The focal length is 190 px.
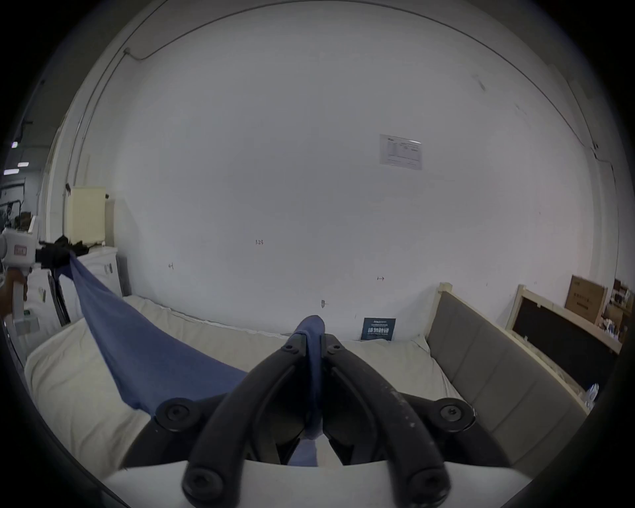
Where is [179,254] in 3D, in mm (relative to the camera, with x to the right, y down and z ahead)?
(-848, 2, 949)

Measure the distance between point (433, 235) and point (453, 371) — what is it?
64.4 centimetres

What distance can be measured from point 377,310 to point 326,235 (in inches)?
18.39

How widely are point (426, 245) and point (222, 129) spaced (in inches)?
49.55

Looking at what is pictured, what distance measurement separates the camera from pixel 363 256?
2.888 ft

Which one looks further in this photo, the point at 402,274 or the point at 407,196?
the point at 402,274

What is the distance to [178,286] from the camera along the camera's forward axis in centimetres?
98.6

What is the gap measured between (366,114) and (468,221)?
0.783 m

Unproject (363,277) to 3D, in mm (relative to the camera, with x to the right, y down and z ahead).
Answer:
(226, 113, 896)

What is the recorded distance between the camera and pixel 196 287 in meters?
0.973

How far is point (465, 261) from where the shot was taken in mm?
841

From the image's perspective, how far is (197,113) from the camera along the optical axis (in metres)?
0.790

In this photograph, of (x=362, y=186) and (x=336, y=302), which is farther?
(x=336, y=302)

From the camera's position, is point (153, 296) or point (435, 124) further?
point (153, 296)

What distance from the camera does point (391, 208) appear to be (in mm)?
834

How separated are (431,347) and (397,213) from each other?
2.235ft

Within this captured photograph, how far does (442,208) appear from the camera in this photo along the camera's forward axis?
31.95 inches

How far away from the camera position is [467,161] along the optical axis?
2.457ft

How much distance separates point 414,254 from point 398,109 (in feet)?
2.543

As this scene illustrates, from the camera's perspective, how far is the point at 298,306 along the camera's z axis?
941 mm

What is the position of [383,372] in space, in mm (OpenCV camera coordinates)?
(267, 483, 640)
